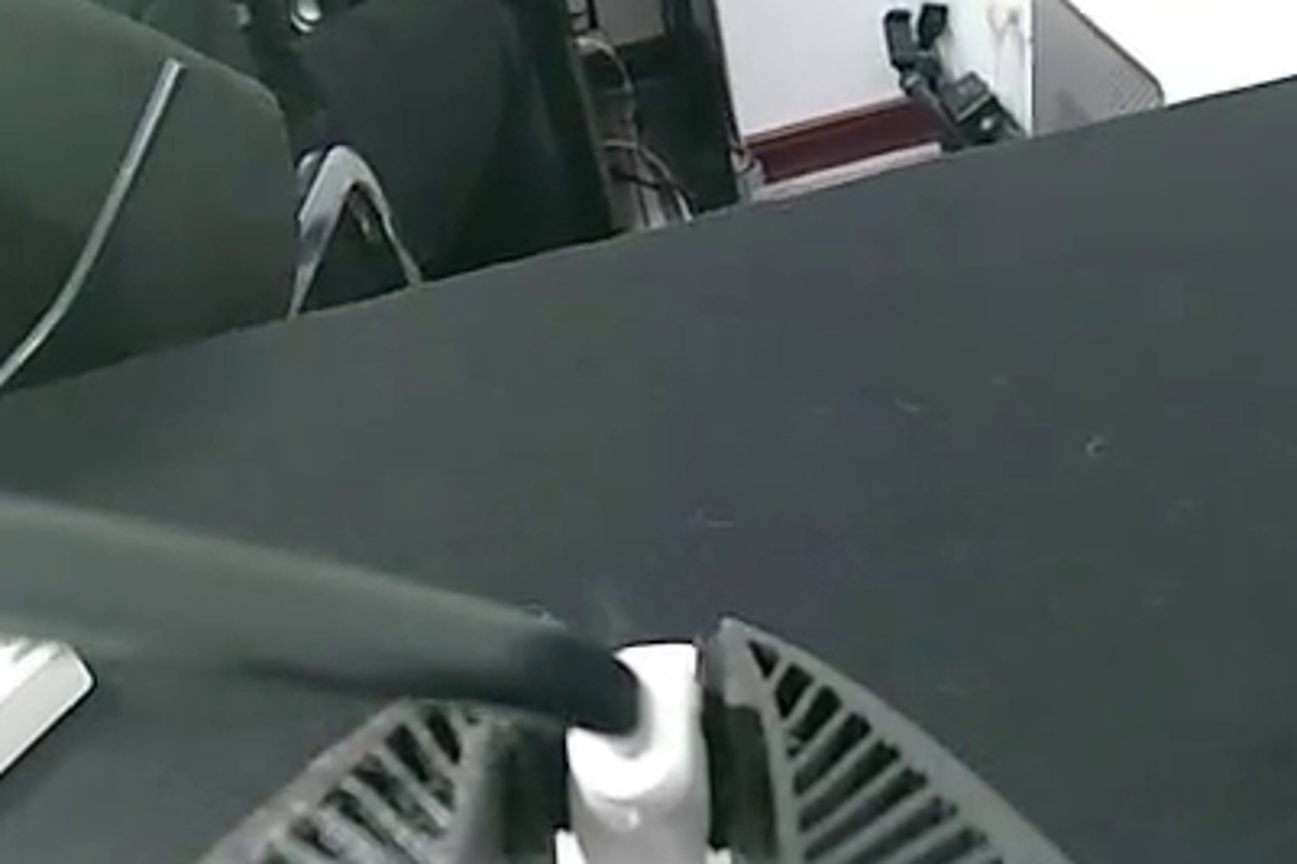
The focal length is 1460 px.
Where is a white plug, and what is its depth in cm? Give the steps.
Location: (642, 826)
Edges: (567, 792), (709, 792)
Span in the image = 709 - 567 = 142 px
Physical span ~ 1.1 cm
Distance = focal length * physical span / span in the image = 1460 * 1.1 / 142 = 11.3 cm
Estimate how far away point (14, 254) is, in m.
0.504
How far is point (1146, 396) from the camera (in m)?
0.360
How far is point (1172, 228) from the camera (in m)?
0.407
